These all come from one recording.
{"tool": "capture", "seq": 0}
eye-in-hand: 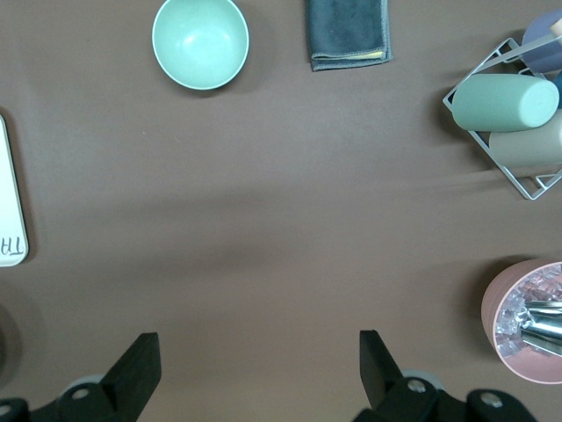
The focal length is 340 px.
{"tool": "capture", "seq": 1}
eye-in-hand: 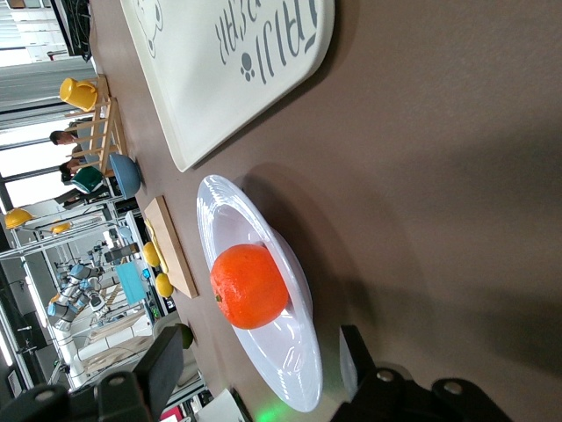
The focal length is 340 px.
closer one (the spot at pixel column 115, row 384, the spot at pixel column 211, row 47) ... the spot at pixel column 115, row 384
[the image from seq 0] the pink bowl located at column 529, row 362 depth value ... 54.7 centimetres
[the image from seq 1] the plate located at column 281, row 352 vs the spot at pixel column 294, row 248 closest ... the spot at pixel column 294, row 248
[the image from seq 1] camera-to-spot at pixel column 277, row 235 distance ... 28.5 centimetres
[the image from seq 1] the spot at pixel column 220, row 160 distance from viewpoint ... 36.4 centimetres
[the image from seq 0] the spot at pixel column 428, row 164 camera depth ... 55.2 centimetres
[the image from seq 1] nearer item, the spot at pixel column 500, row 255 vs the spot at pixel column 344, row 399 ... the spot at pixel column 500, row 255
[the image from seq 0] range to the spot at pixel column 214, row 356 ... 61.0 centimetres
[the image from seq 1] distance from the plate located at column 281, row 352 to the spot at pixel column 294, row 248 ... 11.3 centimetres
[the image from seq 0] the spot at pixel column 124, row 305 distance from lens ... 59.4 centimetres
